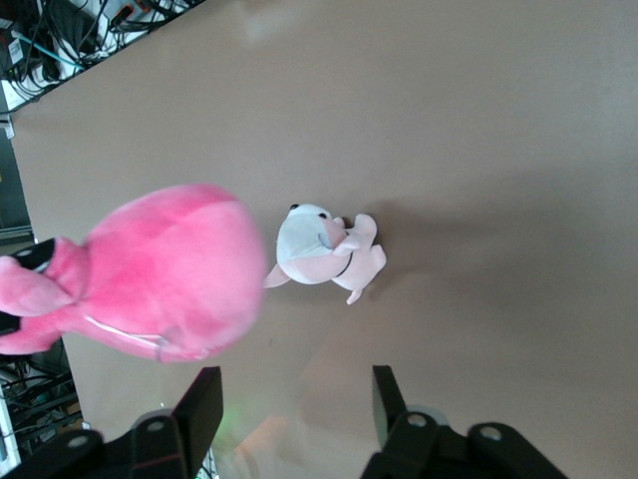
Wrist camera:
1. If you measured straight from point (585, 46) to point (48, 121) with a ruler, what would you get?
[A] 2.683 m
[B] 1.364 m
B
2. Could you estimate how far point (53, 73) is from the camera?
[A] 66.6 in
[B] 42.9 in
B
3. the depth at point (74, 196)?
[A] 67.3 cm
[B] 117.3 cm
B
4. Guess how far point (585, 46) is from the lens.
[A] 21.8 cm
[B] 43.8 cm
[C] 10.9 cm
B
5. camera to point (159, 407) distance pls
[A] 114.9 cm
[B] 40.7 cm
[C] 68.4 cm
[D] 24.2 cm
A
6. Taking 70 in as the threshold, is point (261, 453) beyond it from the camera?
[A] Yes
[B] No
B
